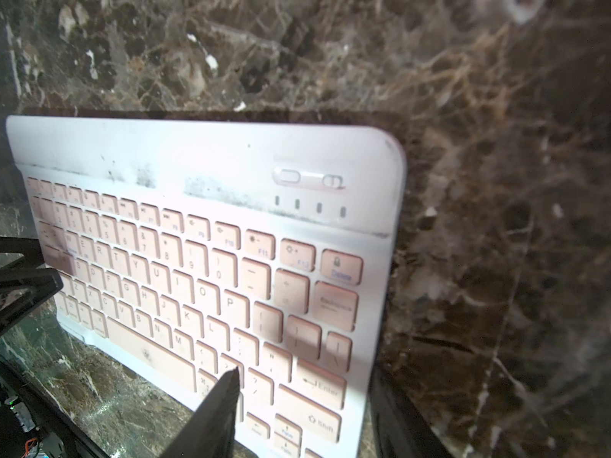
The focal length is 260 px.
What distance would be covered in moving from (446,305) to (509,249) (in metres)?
0.022

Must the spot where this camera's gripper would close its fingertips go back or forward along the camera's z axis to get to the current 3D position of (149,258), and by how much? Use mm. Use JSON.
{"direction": "forward", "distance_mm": 34}

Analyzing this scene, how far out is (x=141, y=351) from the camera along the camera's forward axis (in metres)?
0.152

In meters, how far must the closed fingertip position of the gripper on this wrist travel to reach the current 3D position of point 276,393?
0.021

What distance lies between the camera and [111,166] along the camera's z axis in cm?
12.9

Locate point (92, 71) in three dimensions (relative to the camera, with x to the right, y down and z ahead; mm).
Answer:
(-106, -73, 128)

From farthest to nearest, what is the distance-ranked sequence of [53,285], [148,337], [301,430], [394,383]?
[53,285] > [148,337] > [301,430] > [394,383]

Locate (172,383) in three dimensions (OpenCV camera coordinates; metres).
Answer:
(-0.076, 0.082, 0.144)

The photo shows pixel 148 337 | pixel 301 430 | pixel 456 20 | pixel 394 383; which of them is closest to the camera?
pixel 456 20

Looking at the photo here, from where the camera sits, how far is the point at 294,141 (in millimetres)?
84

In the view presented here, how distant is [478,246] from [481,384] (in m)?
0.041

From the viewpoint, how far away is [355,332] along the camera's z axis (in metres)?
0.087

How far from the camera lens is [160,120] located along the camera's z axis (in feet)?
0.359

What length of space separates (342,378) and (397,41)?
3.96 inches

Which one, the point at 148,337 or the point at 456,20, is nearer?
the point at 456,20

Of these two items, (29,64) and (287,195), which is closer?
(287,195)

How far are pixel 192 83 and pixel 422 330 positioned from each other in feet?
0.394

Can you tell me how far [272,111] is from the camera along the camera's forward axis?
0.090 meters

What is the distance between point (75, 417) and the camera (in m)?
0.263

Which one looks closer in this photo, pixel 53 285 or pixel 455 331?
pixel 455 331

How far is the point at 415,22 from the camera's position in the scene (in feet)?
0.221

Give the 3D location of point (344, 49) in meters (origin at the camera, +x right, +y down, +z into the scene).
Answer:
(0.011, -0.049, 0.076)

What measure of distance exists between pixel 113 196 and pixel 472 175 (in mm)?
156

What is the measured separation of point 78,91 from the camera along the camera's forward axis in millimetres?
137

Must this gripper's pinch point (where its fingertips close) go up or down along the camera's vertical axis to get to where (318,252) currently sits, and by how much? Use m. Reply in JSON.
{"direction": "up", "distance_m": 0.045}

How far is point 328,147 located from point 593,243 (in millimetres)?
68

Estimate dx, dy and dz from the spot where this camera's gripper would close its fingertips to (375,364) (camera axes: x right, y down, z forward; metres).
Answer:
(0.025, -0.008, -0.003)
